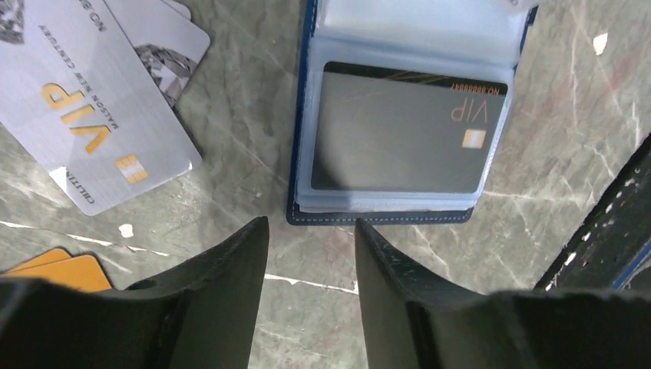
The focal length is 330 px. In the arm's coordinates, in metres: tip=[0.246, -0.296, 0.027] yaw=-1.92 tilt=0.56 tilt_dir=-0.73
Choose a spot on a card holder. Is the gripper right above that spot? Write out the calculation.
Card holder: at (360, 177)
Spot straight below the gripper: (307, 216)
Error right in the image ≈ 0.023 m
Error up in the image ≈ 0.020 m
Image right, in the arm's axes = (cos(yaw), sin(yaw)) = (cos(-1.92), sin(-1.92)) = (-0.342, -0.940)
Image up, in the arm's axes = (-sin(yaw), cos(yaw)) = (0.940, -0.342)
Move = error right × image right + error up × image up = 0.023 × (-0.342, -0.940) + 0.020 × (0.940, -0.342) = (0.011, -0.028) m
Target = tip + move = (0.246, -0.296) + (0.011, -0.028) = (0.257, -0.324) m
Distance to move = √(0.011² + (-0.028)²) = 0.030 m
Lined up (within 0.02 m)? 0.030 ≥ 0.02, so no
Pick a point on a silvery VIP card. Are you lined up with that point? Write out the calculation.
Silvery VIP card: at (87, 114)
Spot straight below the gripper: (307, 216)
Error right in the image ≈ -0.083 m
Error up in the image ≈ 0.051 m
Image right, in the arm's axes = (cos(yaw), sin(yaw)) = (cos(-1.92), sin(-1.92)) = (-0.342, -0.940)
Image up, in the arm's axes = (-sin(yaw), cos(yaw)) = (0.940, -0.342)
Move = error right × image right + error up × image up = -0.083 × (-0.342, -0.940) + 0.051 × (0.940, -0.342) = (0.076, 0.061) m
Target = tip + move = (0.246, -0.296) + (0.076, 0.061) = (0.322, -0.235) m
Distance to move = √(0.076² + 0.061²) = 0.097 m
Lined up (within 0.02 m)? 0.097 ≥ 0.02, so no
